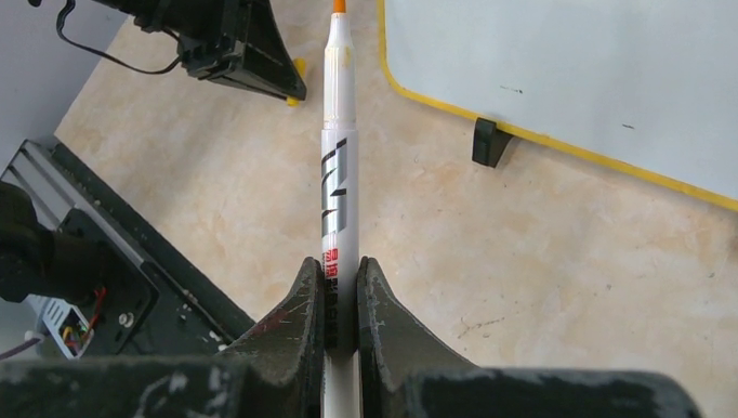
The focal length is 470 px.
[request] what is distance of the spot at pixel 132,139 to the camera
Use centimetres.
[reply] Roughly 54.1 cm.
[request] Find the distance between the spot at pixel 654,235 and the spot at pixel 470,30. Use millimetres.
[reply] About 162 mm apart.
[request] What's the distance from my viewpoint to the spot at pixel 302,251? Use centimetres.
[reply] Its depth is about 38.3 cm.
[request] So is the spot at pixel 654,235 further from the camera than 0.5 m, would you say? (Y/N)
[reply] N
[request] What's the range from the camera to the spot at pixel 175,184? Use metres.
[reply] Depth: 0.481 m.
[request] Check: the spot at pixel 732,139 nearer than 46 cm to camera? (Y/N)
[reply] Y
